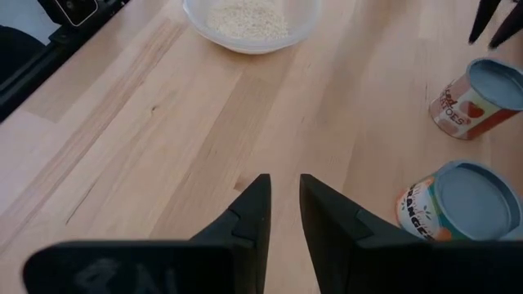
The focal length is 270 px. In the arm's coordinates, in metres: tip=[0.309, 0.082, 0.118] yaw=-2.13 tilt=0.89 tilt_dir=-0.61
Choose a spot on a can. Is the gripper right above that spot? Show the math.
Can: pixel (480, 100)
Spot straight below the gripper: (263, 248)
Gap right in the picture ≈ 0.199 m
Gap up in the picture ≈ 0.125 m
Picture right, in the arm's axes = (cos(yaw), sin(yaw)) = (cos(-2.13), sin(-2.13)) = (-0.531, -0.848)
Picture up, in the arm's axes = (-sin(yaw), cos(yaw)) = (0.848, -0.531)
Move = gap right * picture right + gap up * picture up = 0.199 * (-0.531, -0.848) + 0.125 * (0.848, -0.531) = (0.000, -0.235) m
New position = tip + move = (0.309, 0.082) + (0.000, -0.235) = (0.309, -0.153) m
Distance to move = sqrt(0.000^2 + (-0.235)^2) = 0.235 m
Lined up (within 0.02 m)? 0.235 >= 0.02, so no
